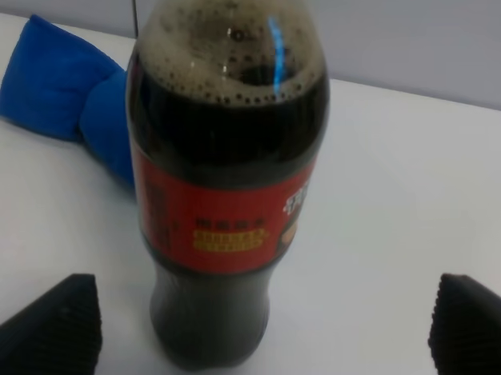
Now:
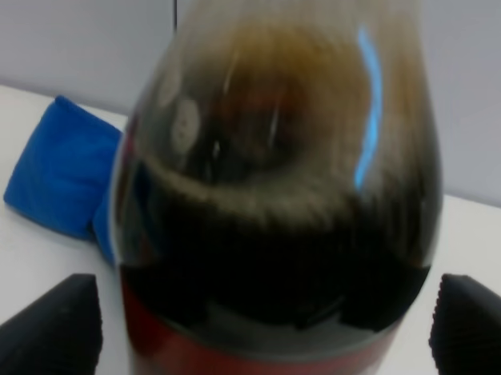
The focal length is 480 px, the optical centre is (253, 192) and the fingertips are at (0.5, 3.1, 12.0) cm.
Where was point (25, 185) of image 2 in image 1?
[14, 96]
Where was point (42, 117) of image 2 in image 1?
[21, 35]
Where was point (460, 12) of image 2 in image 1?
out of view
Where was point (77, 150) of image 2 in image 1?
[57, 63]
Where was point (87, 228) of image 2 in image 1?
[74, 130]
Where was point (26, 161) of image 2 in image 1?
[12, 74]
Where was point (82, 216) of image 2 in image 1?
[68, 120]
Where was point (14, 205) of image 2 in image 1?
[5, 115]
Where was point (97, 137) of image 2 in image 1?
[72, 51]
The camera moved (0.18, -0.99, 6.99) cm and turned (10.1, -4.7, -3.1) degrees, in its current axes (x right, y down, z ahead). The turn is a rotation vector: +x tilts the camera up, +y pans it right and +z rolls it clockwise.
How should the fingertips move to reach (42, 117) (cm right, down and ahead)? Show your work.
Match in image 1: (21, 35)
Lens distortion: small
With the camera's turn undone = (21, 35) rotated by (-10.1, 4.7, 3.1) degrees = (82, 118)
Shift in x = 82 - 42 = 40 px
Pixels from centre = 82 - 253 = -171 px
Depth = (focal length * move right - pixels from centre * move ahead) / shift = (480 * 0.18 - (-171) * 6.99) / 40 = (86.4 - (-1195.29)) / 40 = 1281.69 / 40 = 32.0 cm
Right of the camera ≈ -13.9 cm
Down from the camera ≈ -5.0 cm
Offset = (right, down, depth) - fingertips = (-13.9, -5.0, 32.0) - (0.5, 3.1, 12.0) = (-14.4, -8.1, 20.0) cm
Would the fingertips close on that exact spot? no
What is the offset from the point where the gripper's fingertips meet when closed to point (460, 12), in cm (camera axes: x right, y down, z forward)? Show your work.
Match in image 1: out of view, so can't triangulate
Depth by eye ≈ 29.6 cm
Right of the camera ≈ 12.6 cm
Down from the camera ≈ -10.9 cm
Offset = (right, down, depth) - fingertips = (12.6, -10.9, 29.6) - (0.5, 3.1, 12.0) = (12.1, -14.0, 17.6) cm
Would the fingertips close on that exact spot? no
